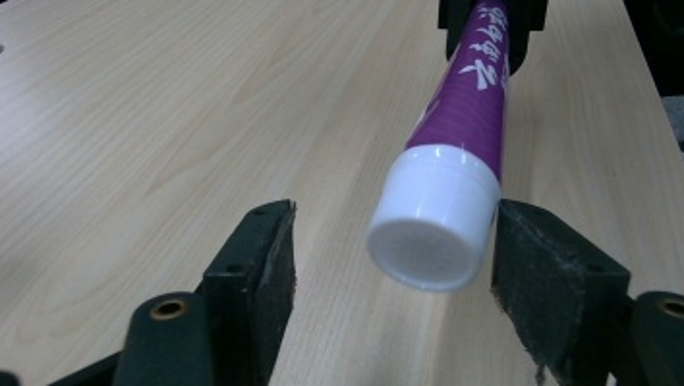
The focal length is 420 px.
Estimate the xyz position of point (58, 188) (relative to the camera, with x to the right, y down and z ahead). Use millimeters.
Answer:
(-150, -2, 229)

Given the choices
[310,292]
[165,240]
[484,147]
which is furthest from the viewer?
[165,240]

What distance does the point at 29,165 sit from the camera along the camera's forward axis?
246mm

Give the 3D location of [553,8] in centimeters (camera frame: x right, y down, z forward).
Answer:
(17.5, -15.3, 34.0)

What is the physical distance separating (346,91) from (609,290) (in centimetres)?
22.7

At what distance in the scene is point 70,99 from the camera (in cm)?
29.6

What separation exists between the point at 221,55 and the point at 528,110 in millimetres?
226

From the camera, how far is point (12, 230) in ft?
0.683

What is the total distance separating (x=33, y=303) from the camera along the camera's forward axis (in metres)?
0.176

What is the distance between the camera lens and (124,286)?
17.8 cm

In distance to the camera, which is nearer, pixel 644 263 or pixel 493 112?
pixel 493 112

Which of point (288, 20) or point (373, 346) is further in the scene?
point (288, 20)

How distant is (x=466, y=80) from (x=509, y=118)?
0.138 m

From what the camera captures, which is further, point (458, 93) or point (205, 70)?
point (205, 70)

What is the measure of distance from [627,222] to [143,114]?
27.7 centimetres

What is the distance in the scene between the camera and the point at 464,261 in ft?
0.290

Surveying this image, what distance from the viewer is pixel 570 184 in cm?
19.7

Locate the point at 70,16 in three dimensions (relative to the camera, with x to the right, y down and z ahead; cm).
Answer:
(-25.7, -16.8, 41.1)

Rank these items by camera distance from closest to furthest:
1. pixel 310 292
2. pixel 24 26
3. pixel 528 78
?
pixel 310 292, pixel 528 78, pixel 24 26

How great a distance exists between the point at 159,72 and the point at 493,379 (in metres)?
0.297

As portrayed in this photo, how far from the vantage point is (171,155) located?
0.241 metres

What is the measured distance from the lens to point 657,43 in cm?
28.3
